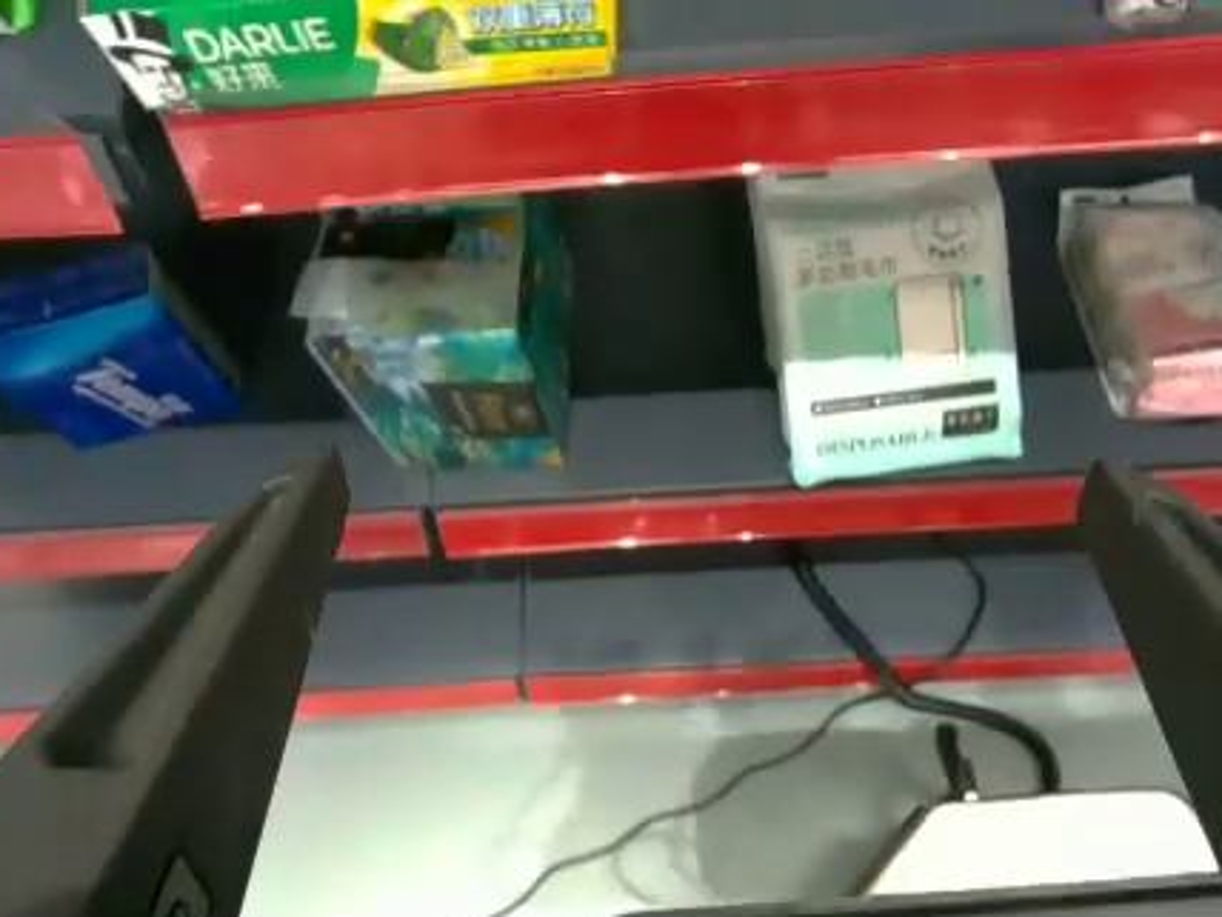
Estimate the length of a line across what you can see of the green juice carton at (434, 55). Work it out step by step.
Actual size ≈ 18.3 cm
Edges: (107, 55), (612, 55)
Size in the image = 612 − 107 = 505 px
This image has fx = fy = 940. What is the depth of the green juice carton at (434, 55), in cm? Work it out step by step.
Depth = focal length × actual size ÷ size in the image = 940 × 18.3 ÷ 505 = 34.1 cm
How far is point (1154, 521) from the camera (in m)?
0.111
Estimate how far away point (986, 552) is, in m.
1.095
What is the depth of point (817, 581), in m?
1.078
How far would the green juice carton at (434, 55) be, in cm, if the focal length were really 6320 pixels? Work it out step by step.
Depth = focal length × actual size ÷ size in the image = 6320 × 18.3 ÷ 505 = 229.0 cm
